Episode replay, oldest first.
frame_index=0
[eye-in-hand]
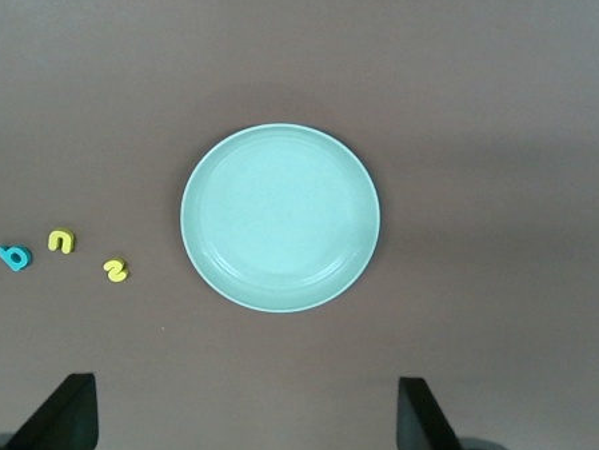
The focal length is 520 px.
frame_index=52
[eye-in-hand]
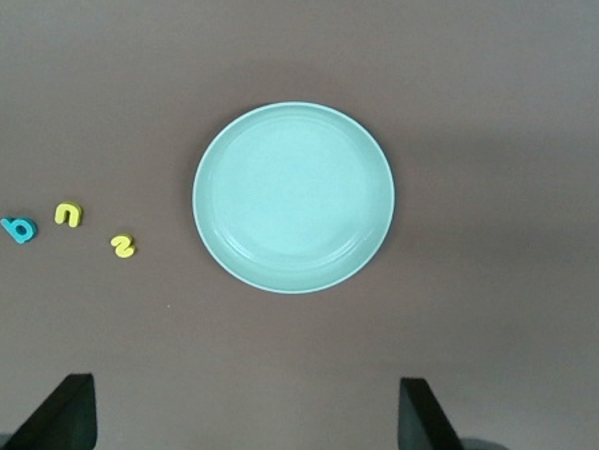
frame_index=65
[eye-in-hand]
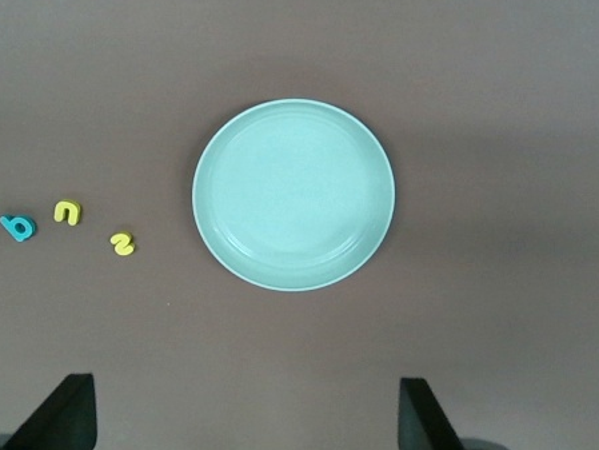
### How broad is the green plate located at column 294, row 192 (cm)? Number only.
19.8

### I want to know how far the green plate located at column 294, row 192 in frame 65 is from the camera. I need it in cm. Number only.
52.6

